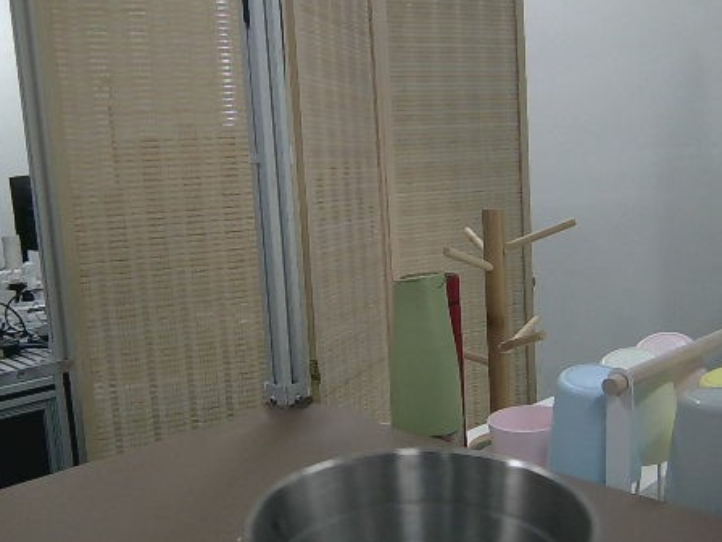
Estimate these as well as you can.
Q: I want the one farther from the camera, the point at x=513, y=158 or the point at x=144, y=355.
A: The point at x=513, y=158
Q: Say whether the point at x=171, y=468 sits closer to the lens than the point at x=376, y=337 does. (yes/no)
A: Yes
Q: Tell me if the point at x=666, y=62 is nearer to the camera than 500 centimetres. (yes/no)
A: Yes
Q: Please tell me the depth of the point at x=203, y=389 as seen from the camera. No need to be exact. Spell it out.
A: One hundred twenty-nine centimetres
